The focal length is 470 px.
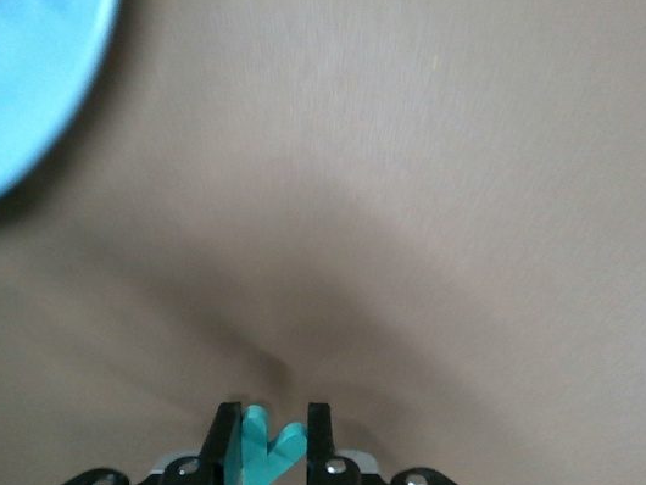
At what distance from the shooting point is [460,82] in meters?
0.16

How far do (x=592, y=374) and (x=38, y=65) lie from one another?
0.21 meters

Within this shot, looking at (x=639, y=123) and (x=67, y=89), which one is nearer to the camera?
(x=67, y=89)

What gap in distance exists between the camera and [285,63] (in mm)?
155

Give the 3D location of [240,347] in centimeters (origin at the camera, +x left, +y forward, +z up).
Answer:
(2.9, 16.7, -3.8)

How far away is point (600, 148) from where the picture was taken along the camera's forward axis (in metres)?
0.16

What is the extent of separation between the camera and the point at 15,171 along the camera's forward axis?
132 mm

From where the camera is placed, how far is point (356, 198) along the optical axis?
0.16 metres

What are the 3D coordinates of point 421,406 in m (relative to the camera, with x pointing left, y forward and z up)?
(-0.035, 0.171, -0.059)

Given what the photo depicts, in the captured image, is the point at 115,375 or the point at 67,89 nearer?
the point at 67,89

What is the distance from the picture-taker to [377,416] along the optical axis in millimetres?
171

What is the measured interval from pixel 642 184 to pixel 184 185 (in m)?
0.15

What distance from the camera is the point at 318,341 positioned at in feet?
0.55

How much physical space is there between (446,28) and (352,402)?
13.1cm

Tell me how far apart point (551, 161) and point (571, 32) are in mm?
41

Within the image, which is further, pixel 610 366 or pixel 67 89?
pixel 610 366

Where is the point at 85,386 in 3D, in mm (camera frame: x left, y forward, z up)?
(87, 167, -53)

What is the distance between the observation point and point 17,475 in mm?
171

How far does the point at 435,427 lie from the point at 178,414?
0.309ft

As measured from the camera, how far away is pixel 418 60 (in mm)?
155

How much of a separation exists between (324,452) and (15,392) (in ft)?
0.40
